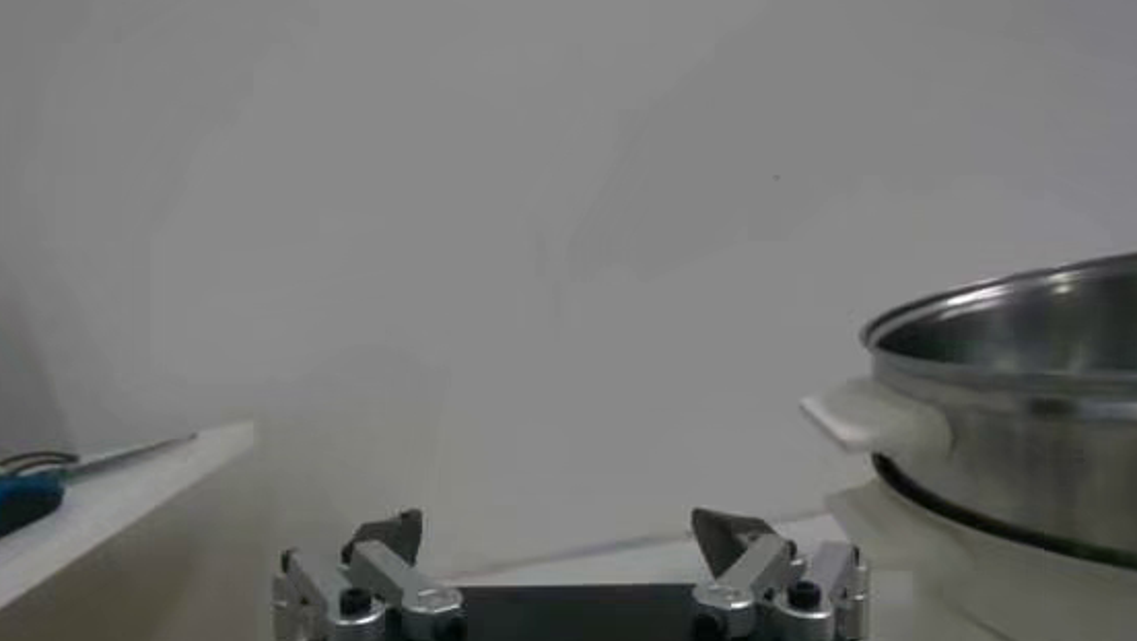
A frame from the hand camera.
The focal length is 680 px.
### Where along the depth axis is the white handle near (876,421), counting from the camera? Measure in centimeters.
31.3

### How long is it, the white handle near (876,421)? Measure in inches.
2.8

